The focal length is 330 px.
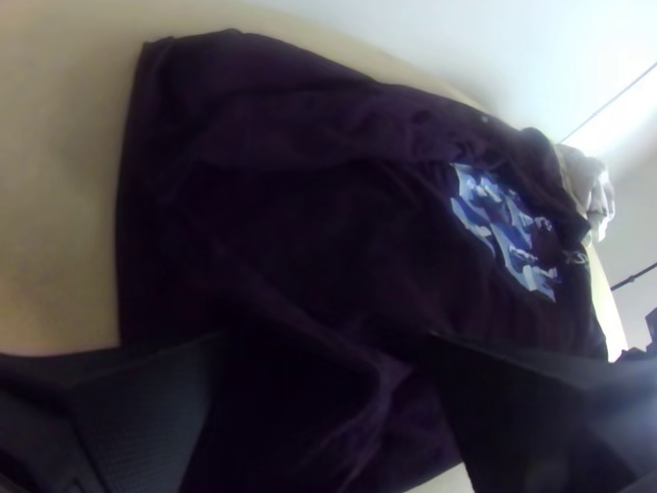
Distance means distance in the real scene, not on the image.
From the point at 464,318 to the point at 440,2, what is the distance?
1.909ft

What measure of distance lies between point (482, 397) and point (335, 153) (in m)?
0.174

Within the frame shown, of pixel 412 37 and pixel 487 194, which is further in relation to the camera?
pixel 412 37

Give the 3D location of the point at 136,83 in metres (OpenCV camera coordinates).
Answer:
(-0.130, -0.112, 0.179)

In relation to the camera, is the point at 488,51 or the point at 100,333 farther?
the point at 488,51

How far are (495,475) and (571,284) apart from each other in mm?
382

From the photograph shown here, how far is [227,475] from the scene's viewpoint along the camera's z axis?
0.104 m

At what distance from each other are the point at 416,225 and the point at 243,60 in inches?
6.49

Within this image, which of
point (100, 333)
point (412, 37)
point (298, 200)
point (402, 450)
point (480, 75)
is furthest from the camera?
point (480, 75)

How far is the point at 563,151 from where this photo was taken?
2.063 ft

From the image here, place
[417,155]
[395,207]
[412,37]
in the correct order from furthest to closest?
[412,37]
[417,155]
[395,207]

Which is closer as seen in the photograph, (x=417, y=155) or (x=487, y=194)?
(x=417, y=155)

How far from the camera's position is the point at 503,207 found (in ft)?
1.164

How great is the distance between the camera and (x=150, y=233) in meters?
0.137

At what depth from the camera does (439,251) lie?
8.83 inches

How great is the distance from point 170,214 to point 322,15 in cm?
51.0

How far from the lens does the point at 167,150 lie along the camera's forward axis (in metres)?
0.151

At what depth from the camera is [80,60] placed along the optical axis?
0.550ft

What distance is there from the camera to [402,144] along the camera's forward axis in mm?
268

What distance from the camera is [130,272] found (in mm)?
130

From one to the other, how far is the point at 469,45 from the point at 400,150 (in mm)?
532

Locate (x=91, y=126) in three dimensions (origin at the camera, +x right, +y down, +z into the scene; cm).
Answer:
(-14.2, -7.3, 15.4)

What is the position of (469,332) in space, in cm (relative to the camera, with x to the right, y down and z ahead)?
(9.3, 5.6, 20.0)
